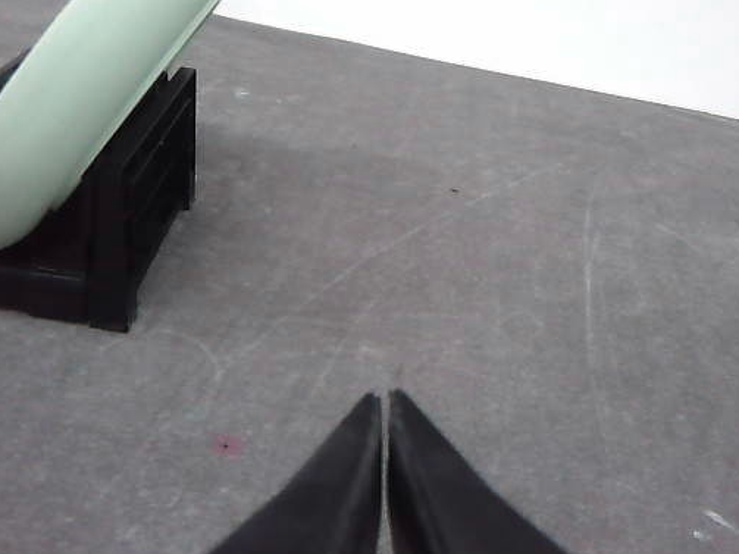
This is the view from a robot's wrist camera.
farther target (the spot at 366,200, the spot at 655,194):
The spot at 655,194.
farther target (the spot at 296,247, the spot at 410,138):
The spot at 410,138.
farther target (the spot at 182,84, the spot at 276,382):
The spot at 182,84.
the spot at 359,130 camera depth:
51.1 centimeters.
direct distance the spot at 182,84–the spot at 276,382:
15.6 centimeters.
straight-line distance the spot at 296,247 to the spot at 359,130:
17.7 centimeters.
